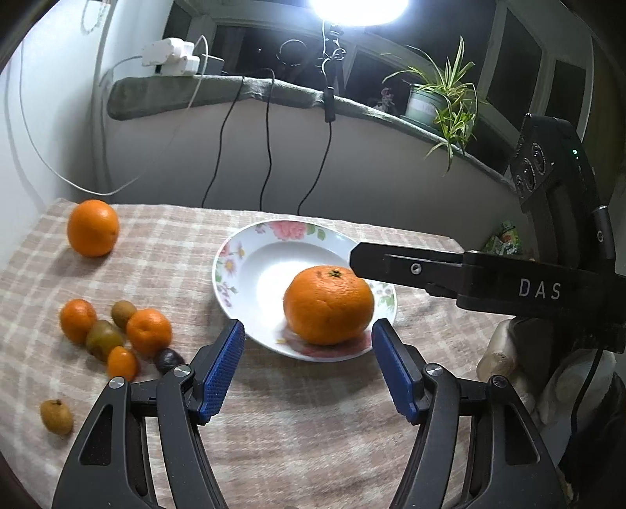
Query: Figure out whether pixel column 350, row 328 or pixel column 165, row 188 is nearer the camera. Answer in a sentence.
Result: I'd say pixel column 350, row 328.
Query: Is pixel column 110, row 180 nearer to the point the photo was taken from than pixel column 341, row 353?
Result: No.
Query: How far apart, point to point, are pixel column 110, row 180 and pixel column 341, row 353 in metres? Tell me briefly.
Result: Looks like 0.567 meters.
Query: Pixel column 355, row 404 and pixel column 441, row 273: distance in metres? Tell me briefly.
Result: Roughly 0.136 meters in a straight line.
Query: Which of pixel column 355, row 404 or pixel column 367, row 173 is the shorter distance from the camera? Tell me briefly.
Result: Pixel column 355, row 404, it seems.
